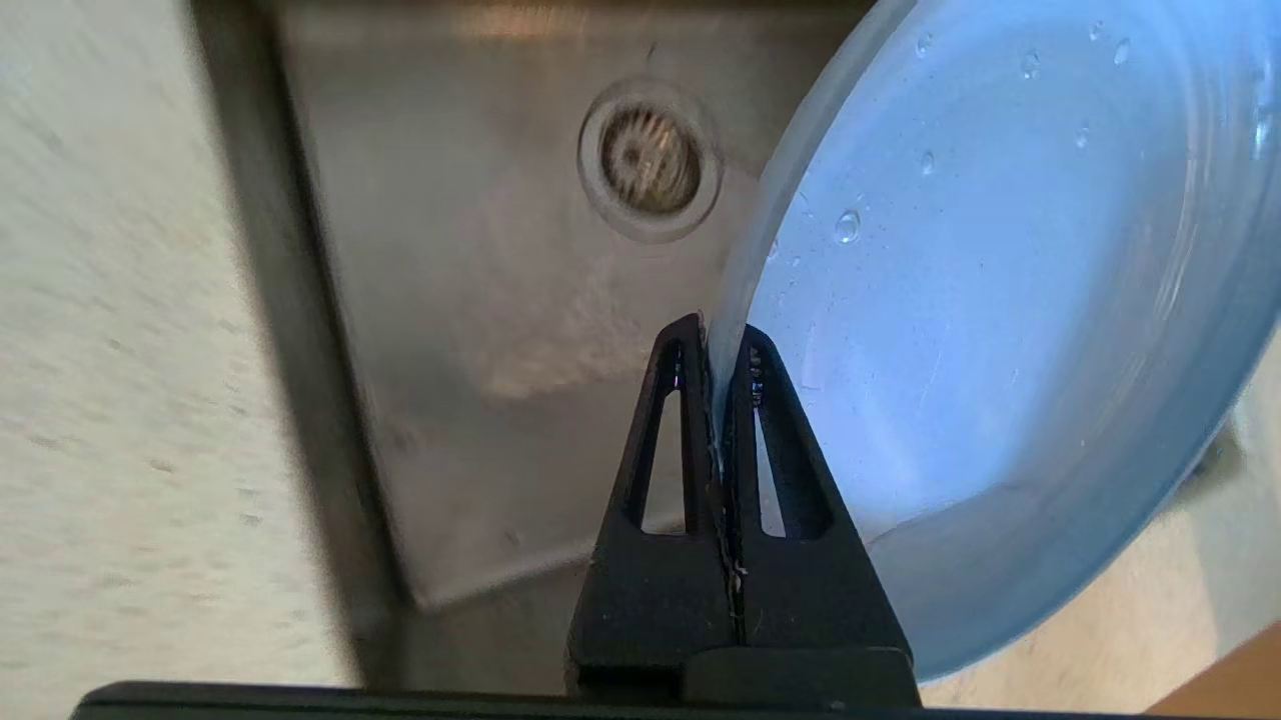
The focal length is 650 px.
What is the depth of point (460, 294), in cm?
43.6
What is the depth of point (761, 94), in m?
0.535
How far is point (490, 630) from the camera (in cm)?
39.5
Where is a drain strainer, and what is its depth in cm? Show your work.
Location: (647, 151)
Endpoints: (649, 80), (649, 242)
Size in the image = 242 - 80 = 162 px
Actual size: about 12.4 cm
Distance = focal length * actual size / size in the image = 650 * 12.4 / 162 = 49.8 cm
